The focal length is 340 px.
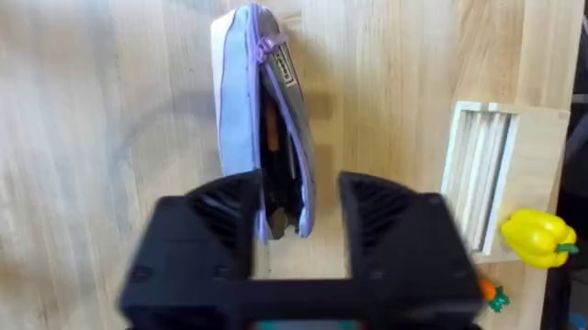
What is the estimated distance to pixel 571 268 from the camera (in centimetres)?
103.9

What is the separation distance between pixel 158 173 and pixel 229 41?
6.36 inches

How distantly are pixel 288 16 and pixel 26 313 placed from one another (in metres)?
0.418

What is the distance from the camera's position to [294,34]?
35.6cm

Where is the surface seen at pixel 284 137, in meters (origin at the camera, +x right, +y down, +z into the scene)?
(-0.012, -0.021, 0.307)

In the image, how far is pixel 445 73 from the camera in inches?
15.71

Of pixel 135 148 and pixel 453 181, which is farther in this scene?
pixel 453 181

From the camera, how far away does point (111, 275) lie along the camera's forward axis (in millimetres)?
366

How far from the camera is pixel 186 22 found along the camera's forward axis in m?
0.333

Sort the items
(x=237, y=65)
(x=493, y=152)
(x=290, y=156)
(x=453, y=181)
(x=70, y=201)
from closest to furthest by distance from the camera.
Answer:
1. (x=237, y=65)
2. (x=290, y=156)
3. (x=70, y=201)
4. (x=493, y=152)
5. (x=453, y=181)

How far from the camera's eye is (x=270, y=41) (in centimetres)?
26.7

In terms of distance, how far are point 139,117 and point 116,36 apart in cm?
8.0

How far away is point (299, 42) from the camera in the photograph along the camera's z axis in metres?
0.359

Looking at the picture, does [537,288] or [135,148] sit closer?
[135,148]

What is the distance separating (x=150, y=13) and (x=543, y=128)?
435 millimetres

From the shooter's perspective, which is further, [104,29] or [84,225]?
[84,225]

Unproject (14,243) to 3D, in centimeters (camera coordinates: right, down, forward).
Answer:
(-28.7, 8.4, 34.0)

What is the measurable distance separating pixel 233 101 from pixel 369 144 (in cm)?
18.3

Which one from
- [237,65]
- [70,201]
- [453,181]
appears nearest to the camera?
[237,65]

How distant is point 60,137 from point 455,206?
0.449 metres

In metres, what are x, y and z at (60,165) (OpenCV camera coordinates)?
(-0.237, 0.005, 0.335)

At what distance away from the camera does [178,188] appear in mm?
363

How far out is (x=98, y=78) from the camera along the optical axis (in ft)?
1.072
